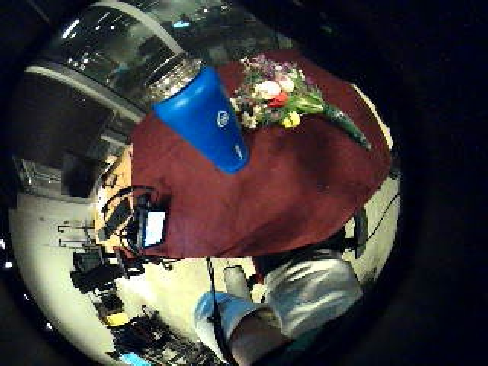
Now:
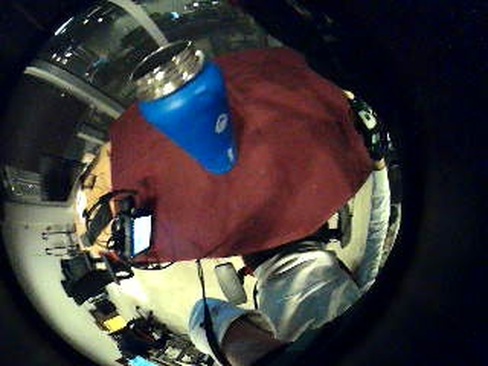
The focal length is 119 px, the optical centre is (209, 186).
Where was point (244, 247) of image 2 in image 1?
[257, 249]
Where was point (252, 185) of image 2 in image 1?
[264, 185]
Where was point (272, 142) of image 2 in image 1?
[284, 142]
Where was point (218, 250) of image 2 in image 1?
[230, 250]
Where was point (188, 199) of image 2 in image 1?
[201, 197]
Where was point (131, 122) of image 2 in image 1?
[151, 126]
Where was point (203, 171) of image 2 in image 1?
[216, 171]
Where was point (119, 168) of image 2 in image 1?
[138, 166]
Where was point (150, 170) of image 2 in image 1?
[166, 169]
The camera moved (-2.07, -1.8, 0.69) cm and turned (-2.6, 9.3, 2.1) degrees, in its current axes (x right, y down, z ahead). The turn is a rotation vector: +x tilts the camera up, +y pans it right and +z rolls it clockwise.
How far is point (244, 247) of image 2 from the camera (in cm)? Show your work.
Same point in image 1: (257, 249)
Lens distortion: too large to triangulate
Estimated depth ≈ 32.0 cm
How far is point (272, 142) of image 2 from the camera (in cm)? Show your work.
Same point in image 1: (284, 142)
Lens distortion: too large to triangulate
Estimated depth ≈ 29.8 cm
